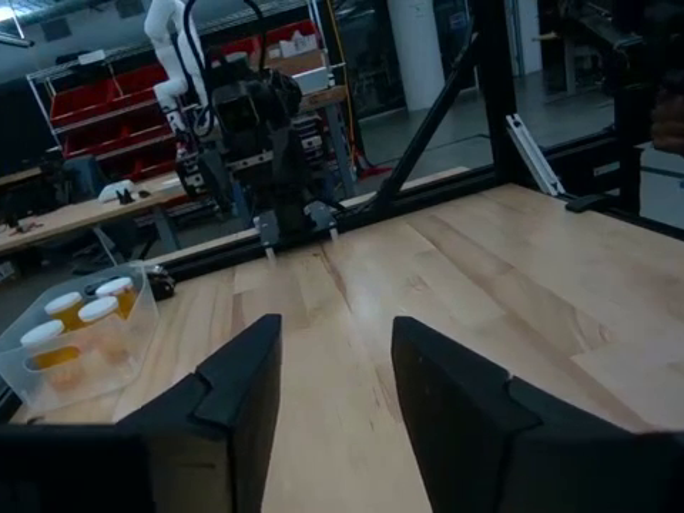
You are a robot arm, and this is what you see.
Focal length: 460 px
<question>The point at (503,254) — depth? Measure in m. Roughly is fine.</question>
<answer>0.57 metres</answer>
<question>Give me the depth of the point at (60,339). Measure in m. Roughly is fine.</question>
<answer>0.44 metres</answer>
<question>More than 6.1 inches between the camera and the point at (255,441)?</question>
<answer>no</answer>
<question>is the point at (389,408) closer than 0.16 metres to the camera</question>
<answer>no</answer>
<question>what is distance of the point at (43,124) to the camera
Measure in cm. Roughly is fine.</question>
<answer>418 centimetres</answer>
